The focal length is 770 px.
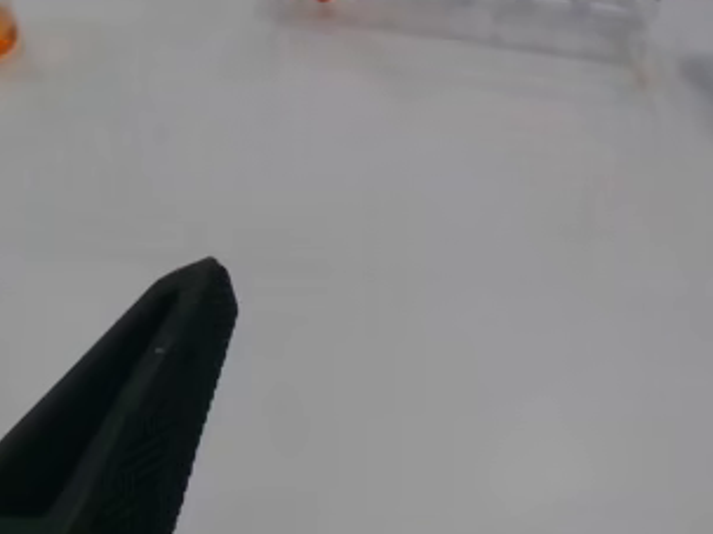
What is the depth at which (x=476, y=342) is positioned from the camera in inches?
12.10

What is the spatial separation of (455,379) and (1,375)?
0.538 ft

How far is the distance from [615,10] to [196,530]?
422mm

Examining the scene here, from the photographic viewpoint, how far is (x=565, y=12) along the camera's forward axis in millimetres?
506

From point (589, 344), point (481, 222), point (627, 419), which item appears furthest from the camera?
point (481, 222)

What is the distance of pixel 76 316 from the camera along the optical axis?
0.32 m

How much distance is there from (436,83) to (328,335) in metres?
0.22

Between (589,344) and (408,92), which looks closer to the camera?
(589,344)

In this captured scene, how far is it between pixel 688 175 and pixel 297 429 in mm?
264

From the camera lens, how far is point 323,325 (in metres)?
0.31

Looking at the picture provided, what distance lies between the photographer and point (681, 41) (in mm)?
532

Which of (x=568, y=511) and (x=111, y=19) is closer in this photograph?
(x=568, y=511)

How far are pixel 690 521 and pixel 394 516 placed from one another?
0.10 m

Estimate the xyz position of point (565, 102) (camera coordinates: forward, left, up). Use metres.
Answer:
(0.457, -0.127, 0.100)

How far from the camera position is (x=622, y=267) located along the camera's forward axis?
1.129ft

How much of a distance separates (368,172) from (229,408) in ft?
0.53

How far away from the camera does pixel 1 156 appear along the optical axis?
395mm

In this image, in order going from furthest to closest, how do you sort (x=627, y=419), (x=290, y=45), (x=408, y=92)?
(x=290, y=45)
(x=408, y=92)
(x=627, y=419)

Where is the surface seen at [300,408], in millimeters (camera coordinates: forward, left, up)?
(282, 20, -52)

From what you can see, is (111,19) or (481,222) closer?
(481,222)

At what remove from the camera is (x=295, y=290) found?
329 mm

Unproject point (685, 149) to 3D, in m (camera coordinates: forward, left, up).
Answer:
(0.423, -0.190, 0.069)

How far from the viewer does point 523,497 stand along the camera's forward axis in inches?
9.93
